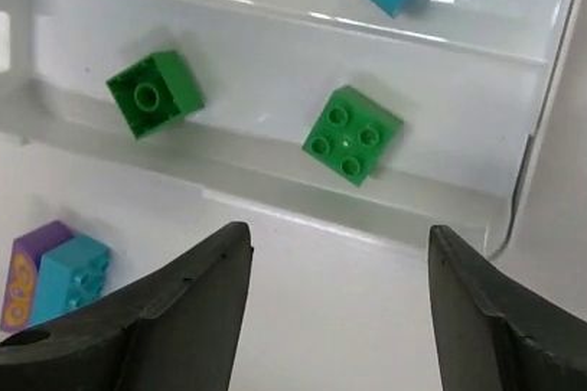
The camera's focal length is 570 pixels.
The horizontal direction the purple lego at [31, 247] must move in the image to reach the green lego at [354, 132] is right.
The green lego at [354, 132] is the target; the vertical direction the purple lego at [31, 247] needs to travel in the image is up.
